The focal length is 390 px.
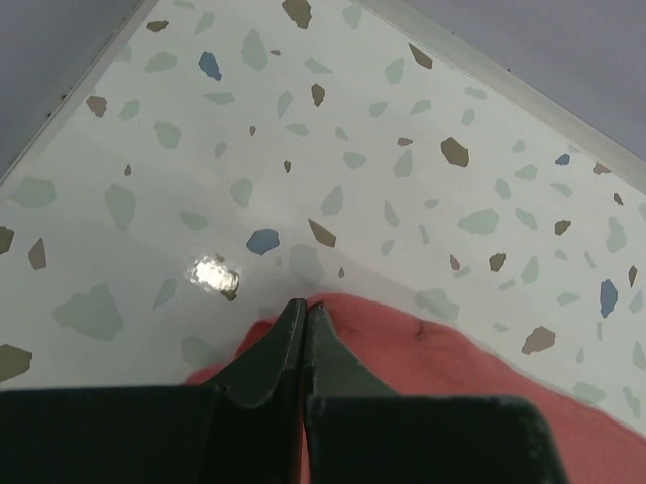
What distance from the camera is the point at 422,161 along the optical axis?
21.5 centimetres

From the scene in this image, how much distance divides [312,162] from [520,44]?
0.15 m

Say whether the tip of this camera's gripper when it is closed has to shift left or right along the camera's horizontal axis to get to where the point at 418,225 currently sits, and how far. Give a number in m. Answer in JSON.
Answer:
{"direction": "right", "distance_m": 0.055}

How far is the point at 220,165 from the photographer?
0.19 m

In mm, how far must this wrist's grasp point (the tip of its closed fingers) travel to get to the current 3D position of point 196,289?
65

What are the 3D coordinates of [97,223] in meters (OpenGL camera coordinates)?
(-0.107, 0.010, -0.179)

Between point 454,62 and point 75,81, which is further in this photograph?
point 454,62

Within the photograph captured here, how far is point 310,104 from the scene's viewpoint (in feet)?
0.68

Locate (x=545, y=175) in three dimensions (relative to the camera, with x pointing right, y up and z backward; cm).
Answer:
(12.7, 4.1, -22.9)

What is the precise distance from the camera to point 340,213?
0.20m

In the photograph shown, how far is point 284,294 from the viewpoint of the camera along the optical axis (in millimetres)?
191

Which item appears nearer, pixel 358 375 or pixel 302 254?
pixel 358 375

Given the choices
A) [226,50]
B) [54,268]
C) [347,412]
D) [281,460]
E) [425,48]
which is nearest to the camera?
[347,412]

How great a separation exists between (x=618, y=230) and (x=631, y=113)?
71 millimetres

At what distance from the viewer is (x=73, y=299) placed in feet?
0.57

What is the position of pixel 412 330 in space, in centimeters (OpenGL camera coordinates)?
(4.2, -4.3, -19.9)

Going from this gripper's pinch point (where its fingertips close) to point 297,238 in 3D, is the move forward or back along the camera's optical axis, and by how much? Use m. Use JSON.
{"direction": "forward", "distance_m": 0.048}

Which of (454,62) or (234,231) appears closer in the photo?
(234,231)

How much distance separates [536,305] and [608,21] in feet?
0.50

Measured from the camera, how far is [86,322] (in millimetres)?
173

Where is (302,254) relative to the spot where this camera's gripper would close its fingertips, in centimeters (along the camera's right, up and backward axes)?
(-0.5, 2.0, -4.7)

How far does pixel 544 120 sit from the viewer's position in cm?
23.5

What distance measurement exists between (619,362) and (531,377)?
0.06 m

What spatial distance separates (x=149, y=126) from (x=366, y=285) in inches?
5.20

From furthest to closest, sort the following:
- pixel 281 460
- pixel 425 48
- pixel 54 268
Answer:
1. pixel 425 48
2. pixel 54 268
3. pixel 281 460

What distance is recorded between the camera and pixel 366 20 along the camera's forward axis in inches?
8.67

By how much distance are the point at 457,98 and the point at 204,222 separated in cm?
15.7
